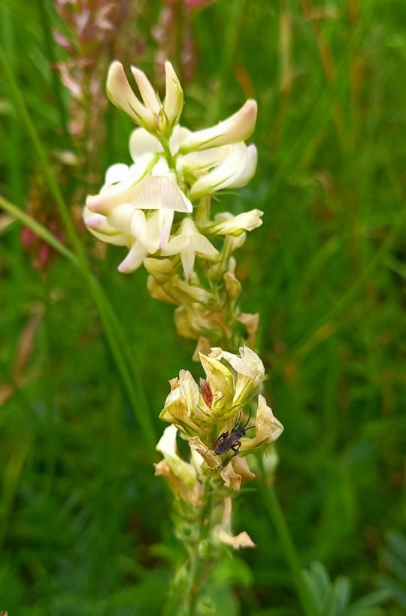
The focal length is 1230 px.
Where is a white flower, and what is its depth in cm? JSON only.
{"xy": [224, 130], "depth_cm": 16.3}
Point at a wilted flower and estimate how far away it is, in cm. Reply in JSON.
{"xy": [222, 413], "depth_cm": 14.8}
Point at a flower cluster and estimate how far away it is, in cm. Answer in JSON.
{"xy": [178, 203], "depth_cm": 15.5}
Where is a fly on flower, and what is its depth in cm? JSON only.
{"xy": [231, 439], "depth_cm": 15.1}
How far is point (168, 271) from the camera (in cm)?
16.4
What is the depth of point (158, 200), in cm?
15.6
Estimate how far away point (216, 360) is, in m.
0.147
